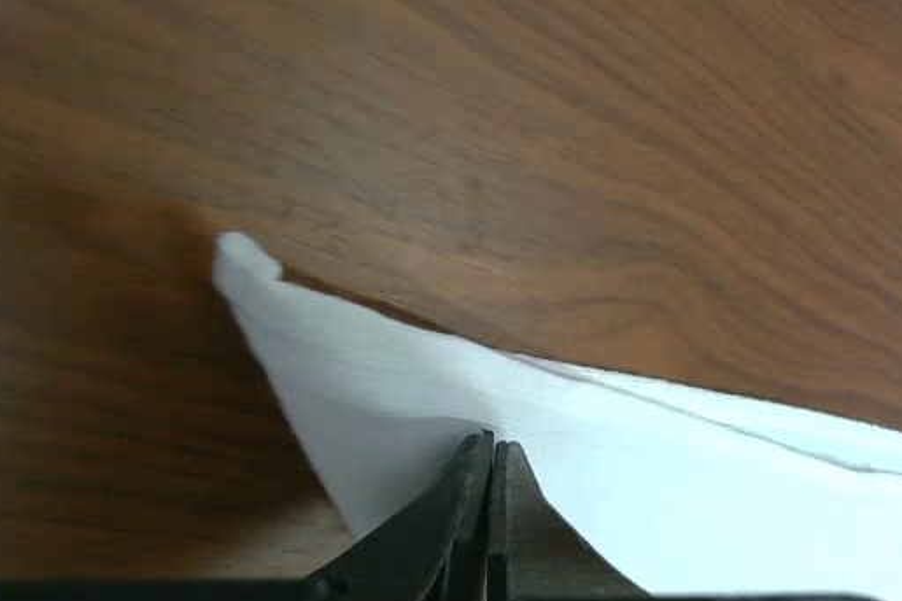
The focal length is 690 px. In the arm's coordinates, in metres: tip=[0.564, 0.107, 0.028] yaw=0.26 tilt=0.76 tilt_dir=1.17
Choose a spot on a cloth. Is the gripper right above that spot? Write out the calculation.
Cloth: at (704, 491)
Where the gripper would land: (473, 435)
Error right in the image ≈ 0.077 m
Error up in the image ≈ -0.035 m
Image right, in the arm's axes = (cos(yaw), sin(yaw)) = (cos(0.26), sin(0.26)) = (0.966, 0.257)
Image up, in the arm's axes = (-sin(yaw), cos(yaw)) = (-0.257, 0.966)
Move = error right × image right + error up × image up = 0.077 × (0.966, 0.257) + (-0.035) × (-0.257, 0.966) = (0.083, -0.014) m
New position = tip + move = (0.564, 0.107) + (0.083, -0.014) = (0.647, 0.093) m
Length of the move = √(0.083² + (-0.014)²) = 0.084 m
Lined up (within 0.02 m)? 0.084 ≥ 0.02, so no
